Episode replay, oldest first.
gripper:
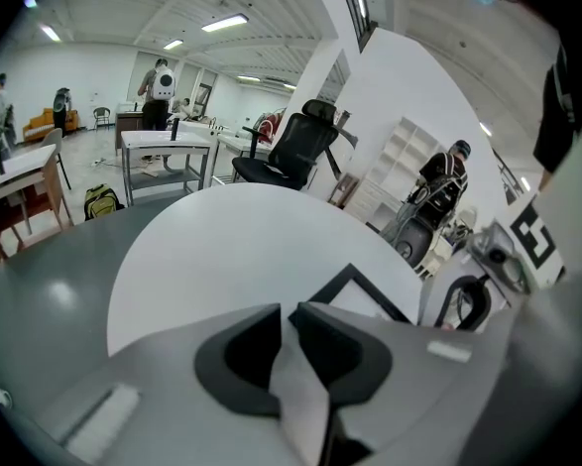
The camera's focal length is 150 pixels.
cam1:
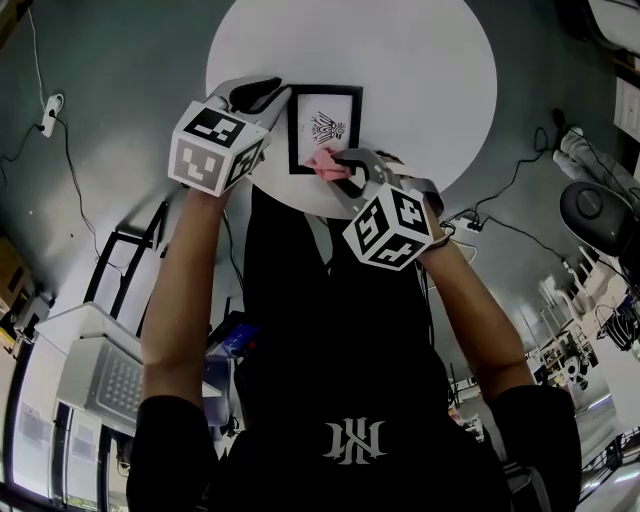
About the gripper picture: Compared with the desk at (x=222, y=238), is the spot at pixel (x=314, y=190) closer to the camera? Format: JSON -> {"value": false}
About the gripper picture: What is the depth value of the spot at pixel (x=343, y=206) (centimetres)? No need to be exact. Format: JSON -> {"value_cm": 235}
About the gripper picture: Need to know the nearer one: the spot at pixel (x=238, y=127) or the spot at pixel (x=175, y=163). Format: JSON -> {"value": "spot at pixel (x=175, y=163)"}
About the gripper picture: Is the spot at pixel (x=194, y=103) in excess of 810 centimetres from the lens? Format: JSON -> {"value": false}
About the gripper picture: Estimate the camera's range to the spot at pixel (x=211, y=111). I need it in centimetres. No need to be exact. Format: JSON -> {"value_cm": 473}
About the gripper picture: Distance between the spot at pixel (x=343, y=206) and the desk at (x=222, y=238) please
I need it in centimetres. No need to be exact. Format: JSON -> {"value_cm": 242}
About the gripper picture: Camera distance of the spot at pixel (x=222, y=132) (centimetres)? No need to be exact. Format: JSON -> {"value_cm": 327}
